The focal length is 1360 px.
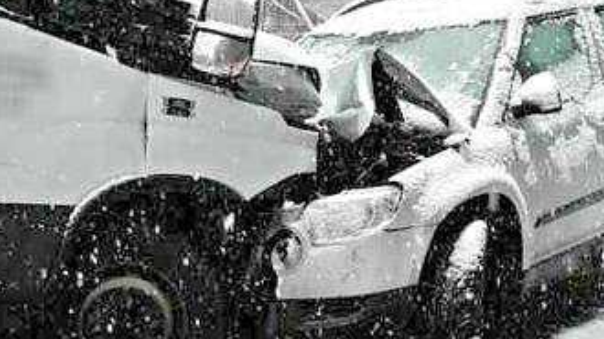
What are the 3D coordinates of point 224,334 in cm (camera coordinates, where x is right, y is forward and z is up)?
(-35, 609, -74)

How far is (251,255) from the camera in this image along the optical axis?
6127 millimetres

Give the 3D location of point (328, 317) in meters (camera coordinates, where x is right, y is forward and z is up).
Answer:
(0.12, 5.97, -0.65)

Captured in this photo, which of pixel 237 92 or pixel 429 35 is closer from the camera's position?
pixel 237 92

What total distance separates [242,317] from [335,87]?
1.31m

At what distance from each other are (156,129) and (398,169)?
127cm

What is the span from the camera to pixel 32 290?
219 inches

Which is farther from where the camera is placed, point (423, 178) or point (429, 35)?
point (429, 35)

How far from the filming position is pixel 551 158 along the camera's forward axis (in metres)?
7.12

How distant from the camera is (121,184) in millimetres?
5637

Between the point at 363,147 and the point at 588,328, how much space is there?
1.90 m

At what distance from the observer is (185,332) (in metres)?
5.88

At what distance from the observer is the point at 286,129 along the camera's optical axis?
19.9ft

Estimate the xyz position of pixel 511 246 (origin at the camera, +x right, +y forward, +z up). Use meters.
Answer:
(1.05, 6.76, -0.39)

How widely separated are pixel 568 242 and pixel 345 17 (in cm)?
208

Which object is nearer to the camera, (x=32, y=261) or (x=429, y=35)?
(x=32, y=261)

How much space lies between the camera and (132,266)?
5824 millimetres

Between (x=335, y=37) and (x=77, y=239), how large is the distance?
2.87 meters

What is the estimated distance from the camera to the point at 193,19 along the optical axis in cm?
599

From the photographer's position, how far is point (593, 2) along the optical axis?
8.03 metres

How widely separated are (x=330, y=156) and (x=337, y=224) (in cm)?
48
